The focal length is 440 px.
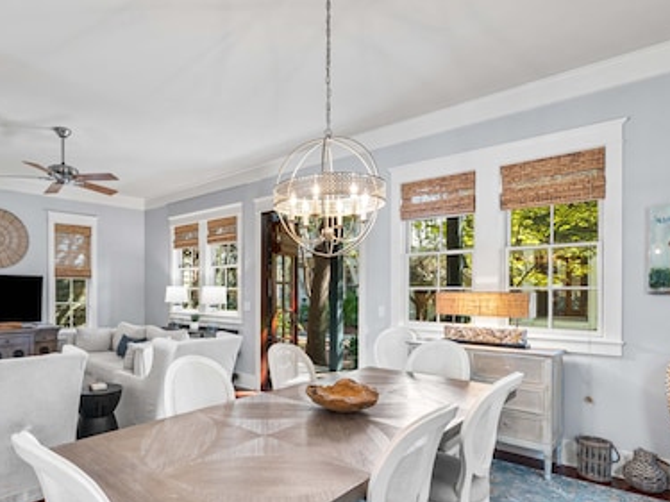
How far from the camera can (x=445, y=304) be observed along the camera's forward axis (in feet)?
12.6

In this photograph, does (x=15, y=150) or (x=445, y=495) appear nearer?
(x=445, y=495)

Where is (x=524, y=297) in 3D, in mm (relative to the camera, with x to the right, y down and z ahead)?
(1295, 360, 3495)

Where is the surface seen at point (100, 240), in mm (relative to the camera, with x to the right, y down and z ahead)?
(-3783, -174, 6570)

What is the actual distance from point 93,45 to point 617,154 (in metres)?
3.60

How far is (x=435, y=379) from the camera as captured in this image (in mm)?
2960

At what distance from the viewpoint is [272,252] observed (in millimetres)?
5738

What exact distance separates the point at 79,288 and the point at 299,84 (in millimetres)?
4954

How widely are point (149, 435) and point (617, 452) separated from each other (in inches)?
128

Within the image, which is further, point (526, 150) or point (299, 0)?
point (526, 150)

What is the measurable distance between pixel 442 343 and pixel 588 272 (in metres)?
1.22

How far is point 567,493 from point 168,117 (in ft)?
13.7

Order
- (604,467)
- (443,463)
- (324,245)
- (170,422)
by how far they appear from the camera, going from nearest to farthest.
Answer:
(170,422) < (443,463) < (604,467) < (324,245)

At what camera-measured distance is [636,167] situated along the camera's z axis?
352 cm

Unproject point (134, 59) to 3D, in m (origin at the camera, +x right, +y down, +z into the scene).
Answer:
(-1.39, -1.30, 2.95)

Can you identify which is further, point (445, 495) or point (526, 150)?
point (526, 150)

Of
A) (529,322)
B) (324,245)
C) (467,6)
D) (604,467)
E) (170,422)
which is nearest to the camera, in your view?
(170,422)

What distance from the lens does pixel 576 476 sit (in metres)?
3.37

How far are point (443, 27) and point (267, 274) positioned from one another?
11.4 feet

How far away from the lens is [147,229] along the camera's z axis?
7181 millimetres

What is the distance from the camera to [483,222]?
405cm

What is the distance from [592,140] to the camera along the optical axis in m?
3.68

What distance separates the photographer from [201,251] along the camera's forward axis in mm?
6314
